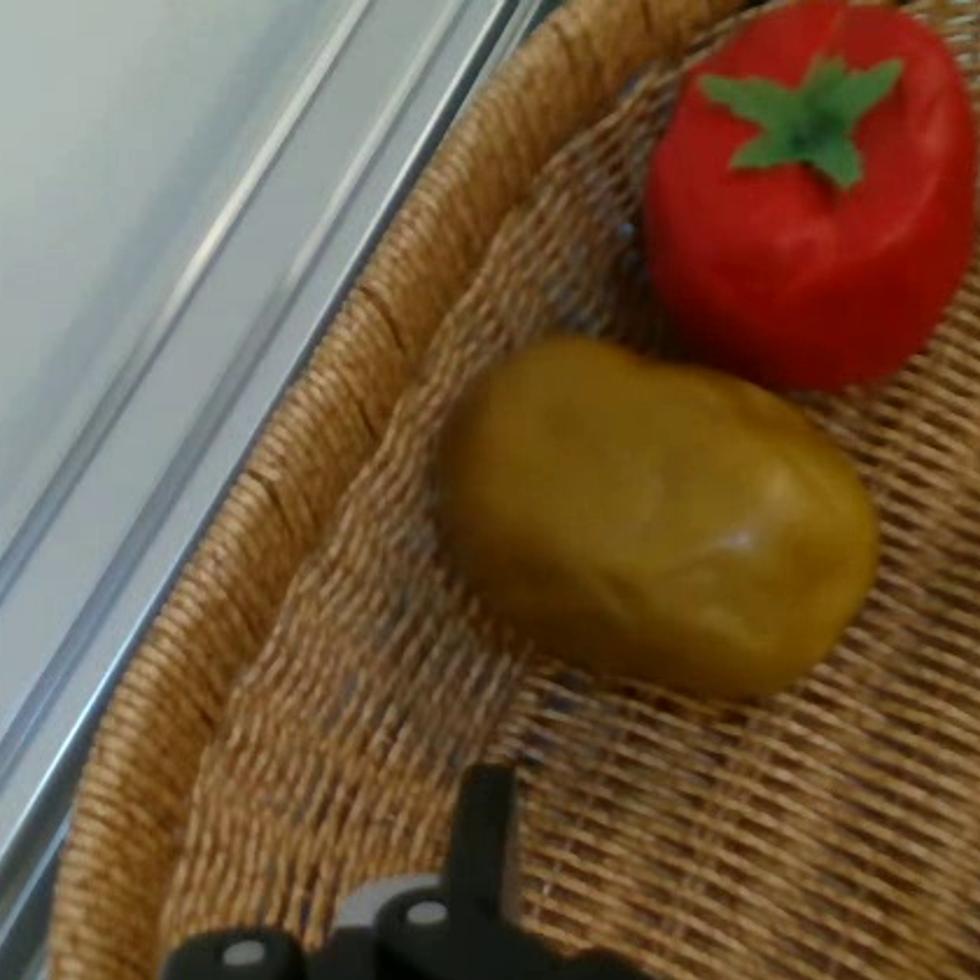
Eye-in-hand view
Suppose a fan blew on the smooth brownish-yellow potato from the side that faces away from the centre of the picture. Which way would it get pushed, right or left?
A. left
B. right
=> A
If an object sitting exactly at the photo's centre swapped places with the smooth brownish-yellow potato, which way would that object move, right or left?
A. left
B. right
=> B
